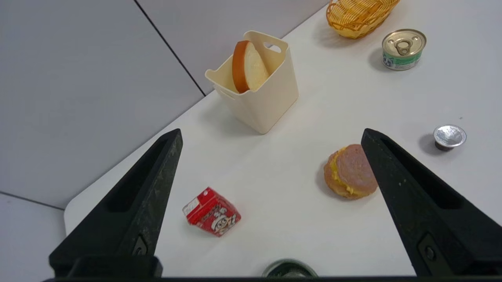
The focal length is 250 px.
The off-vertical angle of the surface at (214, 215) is 3 deg.
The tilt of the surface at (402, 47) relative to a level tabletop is 3 deg.
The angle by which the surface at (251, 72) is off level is 76 deg.
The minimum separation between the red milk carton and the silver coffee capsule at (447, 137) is 29.5cm.
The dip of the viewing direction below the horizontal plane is 54 deg.
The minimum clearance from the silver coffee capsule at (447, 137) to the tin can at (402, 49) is 13.2cm.
